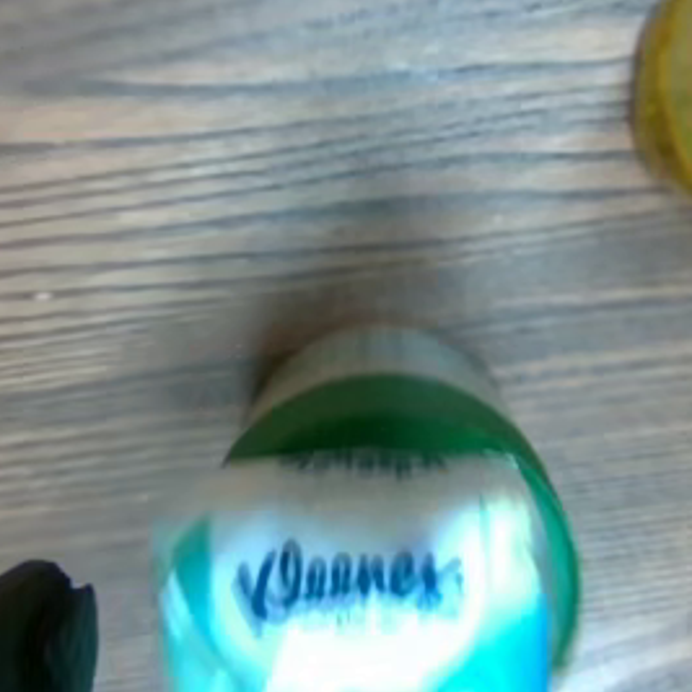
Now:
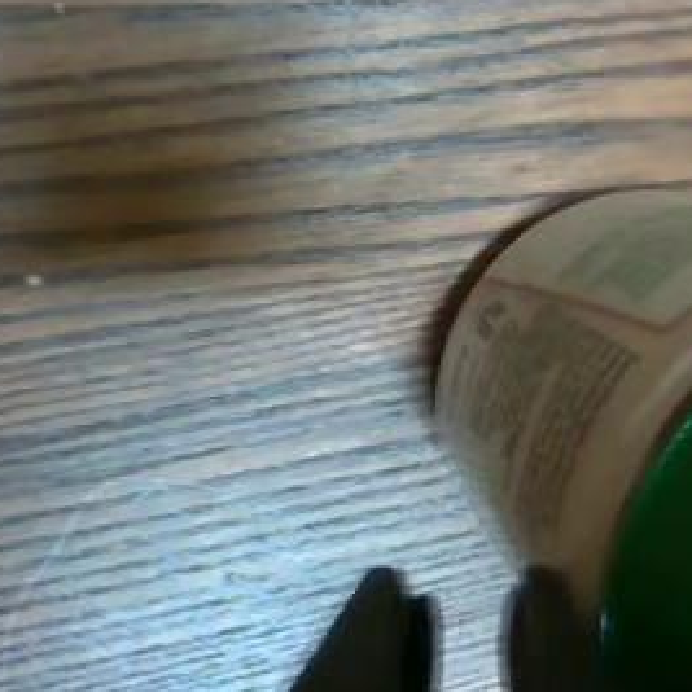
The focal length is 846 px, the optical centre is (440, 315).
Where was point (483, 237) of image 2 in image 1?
[318, 274]
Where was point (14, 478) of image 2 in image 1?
[28, 417]
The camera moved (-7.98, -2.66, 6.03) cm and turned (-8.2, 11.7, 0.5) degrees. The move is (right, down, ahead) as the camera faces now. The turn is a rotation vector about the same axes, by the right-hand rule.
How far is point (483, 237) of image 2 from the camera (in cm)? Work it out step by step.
Same point in image 1: (318, 274)
Lens distortion: small
Without the rotation = (318, 274) rotated by (8.2, -11.7, -0.5) degrees = (128, 147)
Shift in x = 128 - 483 = -355 px
Pixels from centre = 128 - 440 = -312 px
Depth = (focal length * move right - pixels from centre * move ahead) / shift = (846 * (-7.98) - (-312) * 6.03) / (-355) = (-6751.08 - (-1881.36)) / (-355) = -4869.72 / (-355) = 13.7 cm
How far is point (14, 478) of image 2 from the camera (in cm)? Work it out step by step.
Same point in image 1: (28, 417)
Lens distortion: small
Without the rotation = (28, 417) rotated by (8.2, -11.7, -0.5) degrees = (-208, 305)
Shift in x = -208 - 14 = -222 px
Pixels from centre = -208 - 440 = -648 px
Depth = (focal length * move right - pixels from centre * move ahead) / shift = (846 * (-7.98) - (-648) * 6.03) / (-222) = (-6751.08 - (-3907.44)) / (-222) = -2843.64 / (-222) = 12.8 cm
